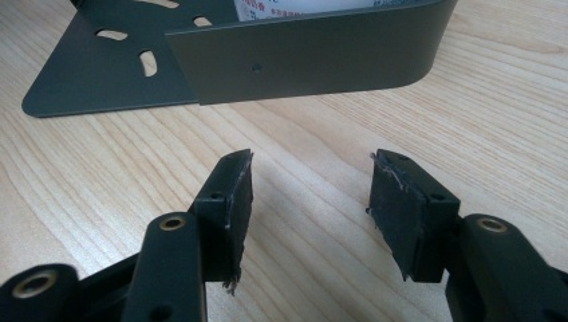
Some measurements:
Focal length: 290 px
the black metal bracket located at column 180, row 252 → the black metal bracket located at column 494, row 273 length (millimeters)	67
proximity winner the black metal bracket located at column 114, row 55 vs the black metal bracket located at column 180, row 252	black metal bracket located at column 180, row 252
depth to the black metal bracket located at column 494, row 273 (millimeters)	59
